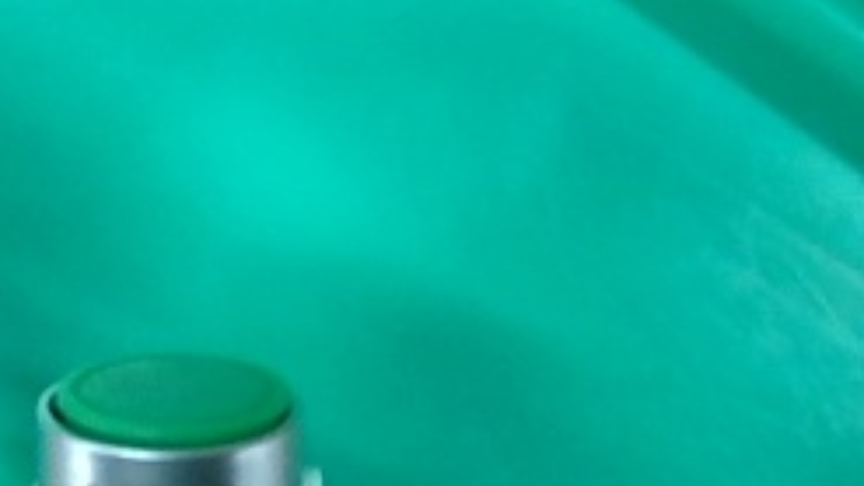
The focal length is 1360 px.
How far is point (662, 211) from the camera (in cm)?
21.5
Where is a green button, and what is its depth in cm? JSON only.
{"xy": [152, 400], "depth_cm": 14.2}
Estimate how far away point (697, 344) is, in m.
0.22
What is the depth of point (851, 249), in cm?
21.5
